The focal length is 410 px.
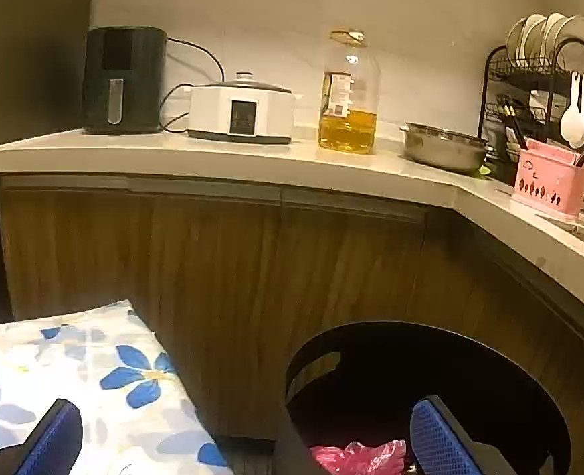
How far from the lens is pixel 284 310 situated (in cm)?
84.9

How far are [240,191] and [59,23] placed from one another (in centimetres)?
77.5

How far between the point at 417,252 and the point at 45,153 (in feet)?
2.536

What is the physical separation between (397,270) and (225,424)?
0.560 meters

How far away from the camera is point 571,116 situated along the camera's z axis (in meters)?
0.829

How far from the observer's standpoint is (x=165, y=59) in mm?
1171

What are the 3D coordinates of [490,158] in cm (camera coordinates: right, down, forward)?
(66.8, -28.0, 126.8)

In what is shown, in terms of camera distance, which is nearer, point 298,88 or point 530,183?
point 530,183

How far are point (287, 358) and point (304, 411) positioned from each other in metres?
0.568

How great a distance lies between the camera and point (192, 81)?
47.15 inches

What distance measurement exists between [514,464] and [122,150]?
0.756m

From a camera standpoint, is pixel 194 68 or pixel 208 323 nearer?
pixel 208 323

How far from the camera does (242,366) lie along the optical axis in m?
0.887

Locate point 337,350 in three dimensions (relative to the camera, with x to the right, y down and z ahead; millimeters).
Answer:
(41, 97, 350)

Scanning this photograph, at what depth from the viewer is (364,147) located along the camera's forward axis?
109.0cm

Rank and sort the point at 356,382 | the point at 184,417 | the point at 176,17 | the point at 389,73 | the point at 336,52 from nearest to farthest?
the point at 184,417, the point at 356,382, the point at 336,52, the point at 176,17, the point at 389,73

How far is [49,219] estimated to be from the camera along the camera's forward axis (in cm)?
75.3

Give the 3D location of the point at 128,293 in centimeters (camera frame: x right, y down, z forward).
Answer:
(-34.3, 11.3, 81.4)

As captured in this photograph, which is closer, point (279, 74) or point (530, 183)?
point (530, 183)

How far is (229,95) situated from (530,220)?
0.699 metres

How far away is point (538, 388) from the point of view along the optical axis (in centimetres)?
28.4

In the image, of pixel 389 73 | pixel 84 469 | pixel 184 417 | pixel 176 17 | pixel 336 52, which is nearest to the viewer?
pixel 84 469

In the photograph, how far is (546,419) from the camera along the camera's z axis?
26.3cm
